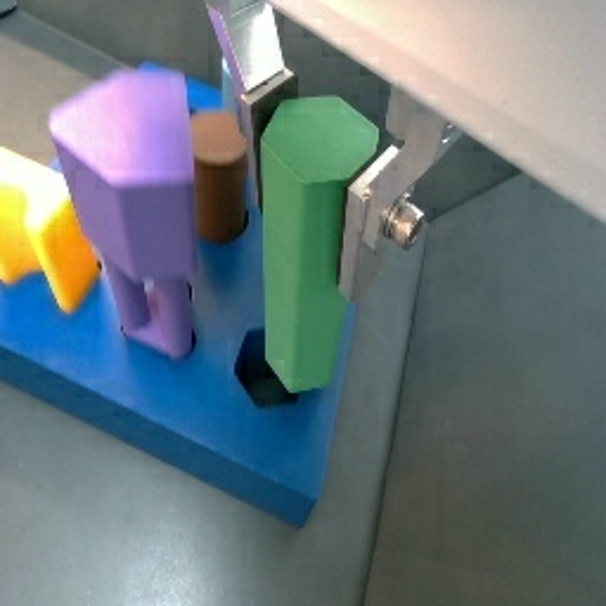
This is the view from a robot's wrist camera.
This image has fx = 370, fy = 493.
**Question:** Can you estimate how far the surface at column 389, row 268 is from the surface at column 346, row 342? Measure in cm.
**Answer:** Around 12.4 centimeters.

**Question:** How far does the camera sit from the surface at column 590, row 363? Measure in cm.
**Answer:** Around 19.9 centimeters.

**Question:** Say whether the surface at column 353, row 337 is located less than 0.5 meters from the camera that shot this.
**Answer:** Yes.

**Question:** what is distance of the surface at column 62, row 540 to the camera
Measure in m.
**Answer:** Around 0.204 meters.

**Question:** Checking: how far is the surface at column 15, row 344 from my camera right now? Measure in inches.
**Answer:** Around 7.8 inches.

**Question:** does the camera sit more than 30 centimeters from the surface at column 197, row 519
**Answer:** No.

